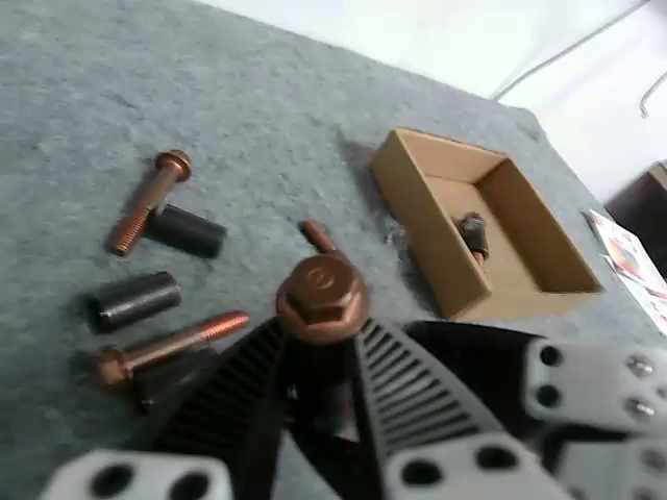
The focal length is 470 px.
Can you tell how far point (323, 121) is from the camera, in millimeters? 335 millimeters
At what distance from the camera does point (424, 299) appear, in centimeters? 28.4 centimeters
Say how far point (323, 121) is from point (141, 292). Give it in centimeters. 19.7 centimeters
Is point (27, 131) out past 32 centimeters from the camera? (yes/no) no
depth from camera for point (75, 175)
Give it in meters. 0.213 meters
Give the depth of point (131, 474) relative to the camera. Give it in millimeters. 71 millimeters
